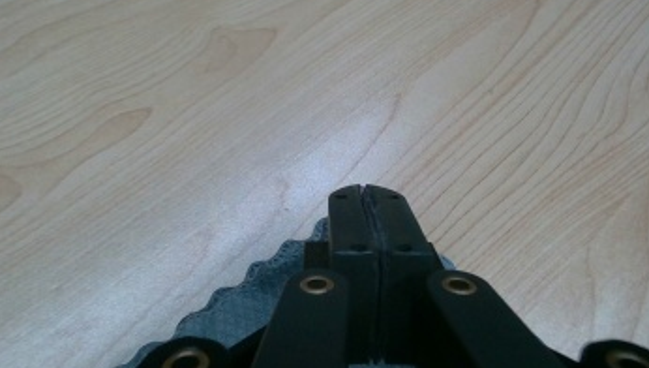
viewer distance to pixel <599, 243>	15.6 centimetres
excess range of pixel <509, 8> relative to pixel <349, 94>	3.6 centimetres
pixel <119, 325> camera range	12.5 centimetres
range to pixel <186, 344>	6.2 centimetres
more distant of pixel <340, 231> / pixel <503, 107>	pixel <503, 107>
